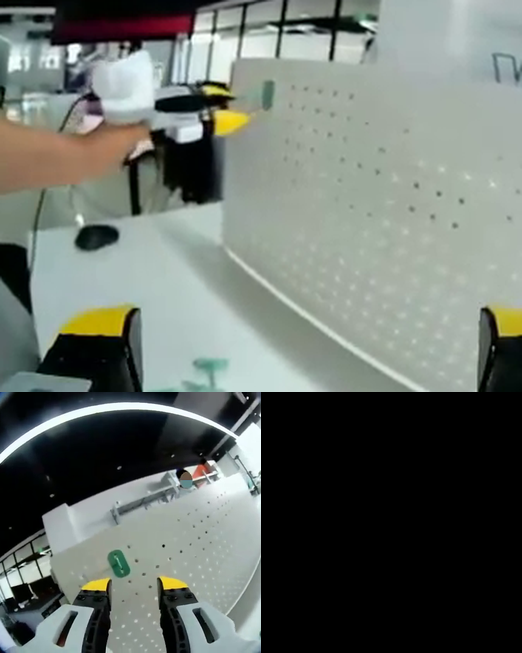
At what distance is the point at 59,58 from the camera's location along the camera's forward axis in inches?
167.15

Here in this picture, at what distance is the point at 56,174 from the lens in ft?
1.104

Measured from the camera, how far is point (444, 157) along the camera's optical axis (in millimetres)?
276

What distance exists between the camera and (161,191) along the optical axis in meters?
2.959

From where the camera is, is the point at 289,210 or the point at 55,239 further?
the point at 55,239

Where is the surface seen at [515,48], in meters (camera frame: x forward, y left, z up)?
(1.803, -1.966, 1.121)

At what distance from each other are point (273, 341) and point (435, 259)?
9.85 inches

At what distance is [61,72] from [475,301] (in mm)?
5715

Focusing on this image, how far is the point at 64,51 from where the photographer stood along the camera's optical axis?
4.248 metres

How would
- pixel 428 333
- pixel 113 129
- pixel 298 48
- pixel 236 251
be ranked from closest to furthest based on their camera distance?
1. pixel 428 333
2. pixel 113 129
3. pixel 236 251
4. pixel 298 48

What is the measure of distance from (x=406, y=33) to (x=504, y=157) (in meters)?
2.691

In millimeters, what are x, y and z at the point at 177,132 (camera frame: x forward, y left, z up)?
(385, 103, 74)

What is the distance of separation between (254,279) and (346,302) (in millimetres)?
201

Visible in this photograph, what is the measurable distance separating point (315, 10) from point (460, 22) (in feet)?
7.747

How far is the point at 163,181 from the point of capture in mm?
3043

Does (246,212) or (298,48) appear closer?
(246,212)

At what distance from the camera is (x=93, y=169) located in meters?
0.360

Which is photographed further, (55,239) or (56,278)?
(55,239)

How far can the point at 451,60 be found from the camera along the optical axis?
84.42 inches

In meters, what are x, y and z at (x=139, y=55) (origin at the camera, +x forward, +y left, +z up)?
(0.336, 0.145, 0.156)

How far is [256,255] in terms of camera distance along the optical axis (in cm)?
56.3

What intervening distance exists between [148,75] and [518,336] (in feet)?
1.237

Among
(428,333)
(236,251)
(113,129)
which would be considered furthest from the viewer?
(236,251)
